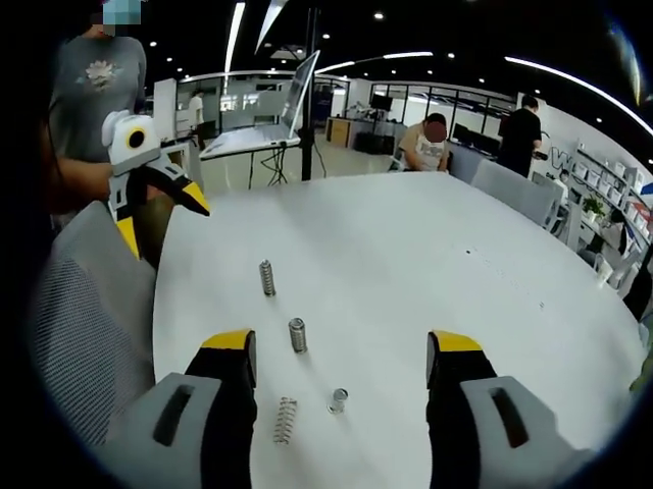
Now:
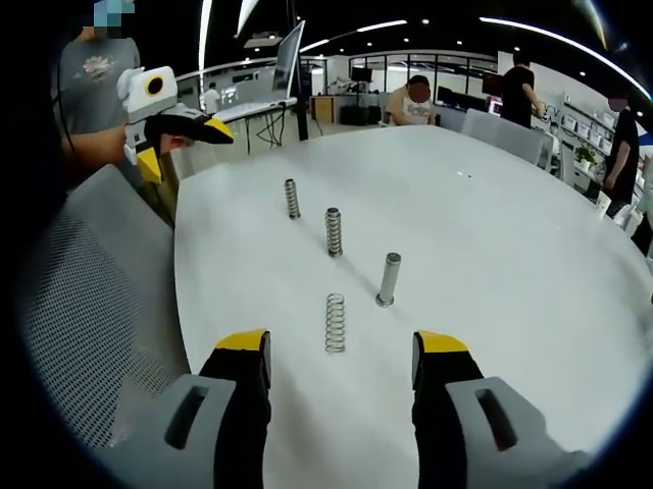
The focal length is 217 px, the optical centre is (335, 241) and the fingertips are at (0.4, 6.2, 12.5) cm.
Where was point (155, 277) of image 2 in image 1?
[136, 322]
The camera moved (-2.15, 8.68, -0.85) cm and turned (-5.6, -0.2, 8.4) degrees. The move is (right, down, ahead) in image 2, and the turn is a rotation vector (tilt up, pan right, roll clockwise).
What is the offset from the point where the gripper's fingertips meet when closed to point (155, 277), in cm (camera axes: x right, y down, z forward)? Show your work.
Same point in image 1: (136, 322)
Lens distortion: too large to triangulate
Estimated depth ≈ 20.5 cm
Right of the camera ≈ -23.3 cm
Down from the camera ≈ 4.8 cm
Offset = (right, down, depth) − fingertips = (-23.3, 4.8, 20.5) − (0.4, 6.2, 12.5) = (-23.7, -1.4, 8.0) cm
Is that point where the fingertips would close? no
